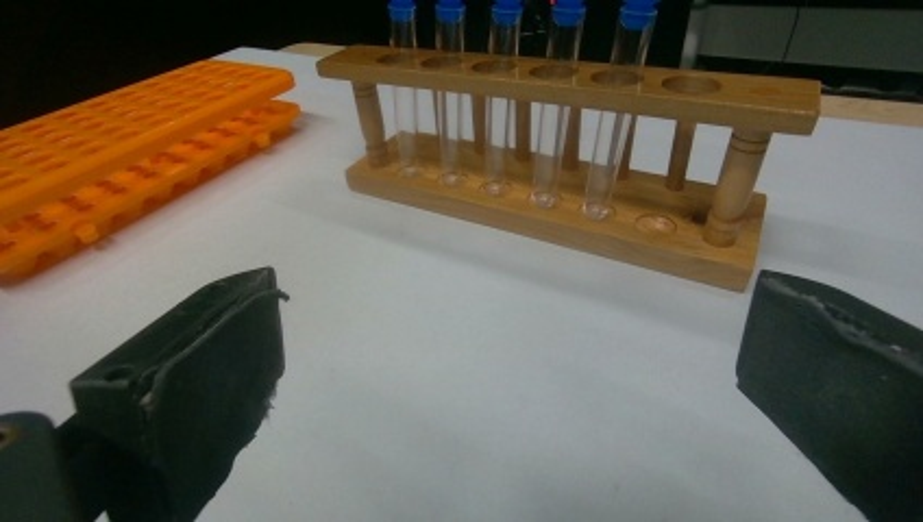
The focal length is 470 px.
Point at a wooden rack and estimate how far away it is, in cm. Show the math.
Position in the image: (680, 229)
Opposite edges: (555, 242), (570, 71)
Size in the image = √((570 − 555)² + (242 − 71)²) = 172 px
Real size ≈ 8.5 cm
Distance = focal length × real size ÷ size in the image = 470 × 8.5 ÷ 172 = 23.2 cm
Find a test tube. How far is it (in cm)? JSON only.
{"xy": [564, 29], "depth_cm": 20.5}
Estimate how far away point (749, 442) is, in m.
0.16
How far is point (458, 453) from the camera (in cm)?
17.0
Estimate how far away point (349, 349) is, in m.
0.21
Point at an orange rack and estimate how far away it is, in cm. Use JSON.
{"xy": [101, 159], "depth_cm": 28.4}
